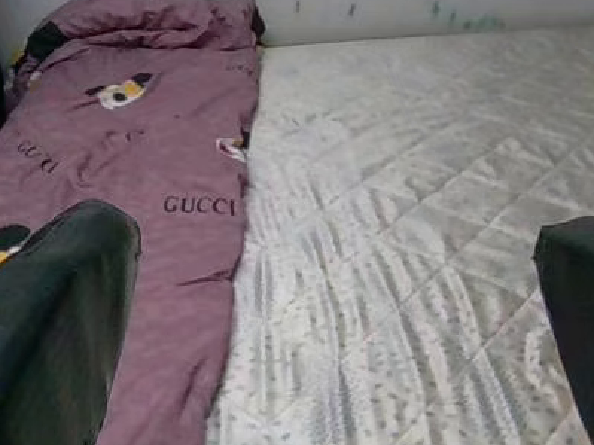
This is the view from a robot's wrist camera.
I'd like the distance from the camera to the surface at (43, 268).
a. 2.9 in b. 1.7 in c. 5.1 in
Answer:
a. 2.9 in
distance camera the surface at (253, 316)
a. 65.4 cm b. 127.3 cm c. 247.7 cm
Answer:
a. 65.4 cm
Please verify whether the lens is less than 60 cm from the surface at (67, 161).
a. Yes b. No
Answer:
b. No
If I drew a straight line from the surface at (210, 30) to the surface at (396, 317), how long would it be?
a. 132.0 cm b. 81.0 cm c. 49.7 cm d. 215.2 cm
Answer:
b. 81.0 cm
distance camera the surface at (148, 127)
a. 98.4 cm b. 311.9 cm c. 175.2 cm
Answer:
a. 98.4 cm
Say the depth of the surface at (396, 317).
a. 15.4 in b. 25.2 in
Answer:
b. 25.2 in
